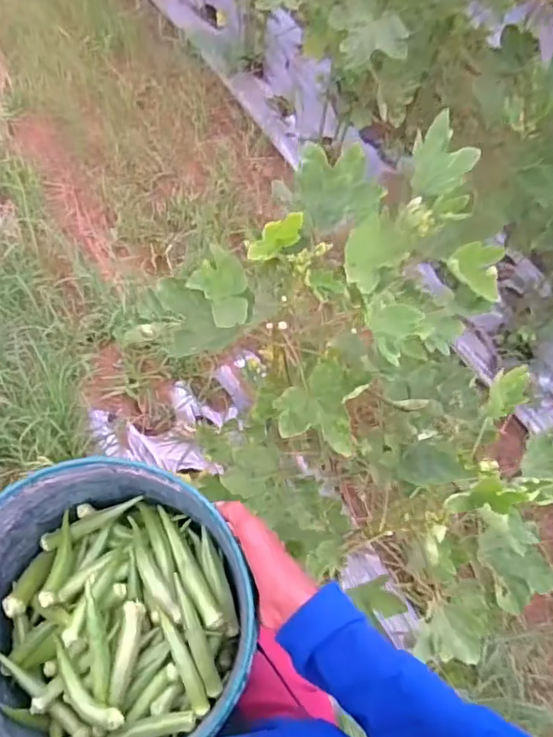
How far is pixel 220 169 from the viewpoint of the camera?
6.351 ft

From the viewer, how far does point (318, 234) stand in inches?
36.74

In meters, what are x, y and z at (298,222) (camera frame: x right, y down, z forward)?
(0.022, -0.180, 0.789)

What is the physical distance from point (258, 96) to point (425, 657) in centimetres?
191.3

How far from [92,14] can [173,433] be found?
5.529ft

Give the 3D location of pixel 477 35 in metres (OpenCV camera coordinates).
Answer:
(0.695, -1.168, 2.355)

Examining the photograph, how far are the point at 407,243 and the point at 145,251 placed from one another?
116.2 cm

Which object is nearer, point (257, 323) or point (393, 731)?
point (393, 731)

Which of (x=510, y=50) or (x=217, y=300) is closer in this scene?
(x=217, y=300)

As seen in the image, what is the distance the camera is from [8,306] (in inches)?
58.66

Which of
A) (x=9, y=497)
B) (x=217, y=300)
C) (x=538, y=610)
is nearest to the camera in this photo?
(x=9, y=497)

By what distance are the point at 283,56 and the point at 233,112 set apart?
423 millimetres

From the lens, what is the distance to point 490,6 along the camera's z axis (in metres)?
1.850

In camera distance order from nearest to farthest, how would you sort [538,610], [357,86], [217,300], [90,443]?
[217,300] → [90,443] → [538,610] → [357,86]

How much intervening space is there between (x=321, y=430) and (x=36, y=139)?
69.15 inches

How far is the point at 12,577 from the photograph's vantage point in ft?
1.991

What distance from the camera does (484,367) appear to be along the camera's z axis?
184.1 centimetres

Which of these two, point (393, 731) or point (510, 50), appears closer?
point (393, 731)

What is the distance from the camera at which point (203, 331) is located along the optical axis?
0.882 m

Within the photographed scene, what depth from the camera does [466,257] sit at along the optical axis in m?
0.755

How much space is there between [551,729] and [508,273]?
124.9 centimetres

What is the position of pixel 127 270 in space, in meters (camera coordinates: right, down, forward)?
(-0.425, -0.264, 1.650)

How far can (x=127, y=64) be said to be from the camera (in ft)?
7.175
